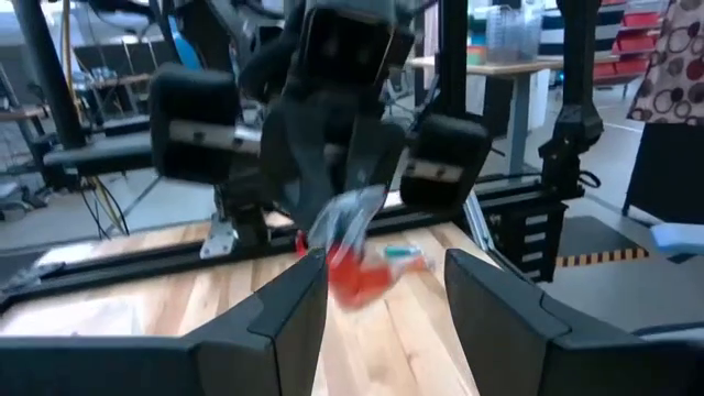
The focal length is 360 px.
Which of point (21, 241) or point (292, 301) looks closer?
point (292, 301)

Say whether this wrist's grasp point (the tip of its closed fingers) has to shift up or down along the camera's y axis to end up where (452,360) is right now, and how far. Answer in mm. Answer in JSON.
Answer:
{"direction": "down", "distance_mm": 149}

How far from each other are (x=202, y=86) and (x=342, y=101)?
73mm

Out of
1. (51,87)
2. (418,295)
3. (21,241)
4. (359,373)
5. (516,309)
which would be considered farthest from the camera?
(21,241)

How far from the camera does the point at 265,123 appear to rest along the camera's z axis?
0.18 metres

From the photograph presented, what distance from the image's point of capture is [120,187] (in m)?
3.61

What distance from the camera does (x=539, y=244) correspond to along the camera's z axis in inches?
27.59

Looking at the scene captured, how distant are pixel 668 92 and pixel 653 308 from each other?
3.732ft

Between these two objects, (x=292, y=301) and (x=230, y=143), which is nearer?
(x=292, y=301)

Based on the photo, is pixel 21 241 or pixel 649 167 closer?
pixel 649 167

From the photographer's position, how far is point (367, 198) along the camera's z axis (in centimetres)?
16.4

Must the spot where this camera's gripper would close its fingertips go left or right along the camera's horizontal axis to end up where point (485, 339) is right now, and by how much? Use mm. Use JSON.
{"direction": "right", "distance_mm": 19}

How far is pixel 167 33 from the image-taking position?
0.77 metres

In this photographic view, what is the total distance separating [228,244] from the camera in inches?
23.96

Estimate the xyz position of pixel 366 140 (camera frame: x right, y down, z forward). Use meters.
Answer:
(0.006, -0.031, 0.182)

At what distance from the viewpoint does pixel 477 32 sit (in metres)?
2.02

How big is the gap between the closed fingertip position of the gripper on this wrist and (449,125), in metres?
0.12

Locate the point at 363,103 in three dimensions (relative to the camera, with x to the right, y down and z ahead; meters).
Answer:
(0.005, -0.056, 0.205)

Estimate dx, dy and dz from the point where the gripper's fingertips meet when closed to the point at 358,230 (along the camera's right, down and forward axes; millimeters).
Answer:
(-9, -7, 35)

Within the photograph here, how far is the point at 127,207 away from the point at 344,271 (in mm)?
3572

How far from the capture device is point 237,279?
1.804 ft

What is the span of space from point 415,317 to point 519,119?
2.15 meters

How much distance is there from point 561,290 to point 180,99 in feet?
6.03

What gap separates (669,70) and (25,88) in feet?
19.11

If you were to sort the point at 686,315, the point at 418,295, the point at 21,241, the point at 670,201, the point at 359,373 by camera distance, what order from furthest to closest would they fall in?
the point at 21,241, the point at 670,201, the point at 686,315, the point at 418,295, the point at 359,373

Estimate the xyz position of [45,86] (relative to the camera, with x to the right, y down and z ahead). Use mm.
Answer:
(-707, -263, 805)

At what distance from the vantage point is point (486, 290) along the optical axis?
0.08 metres
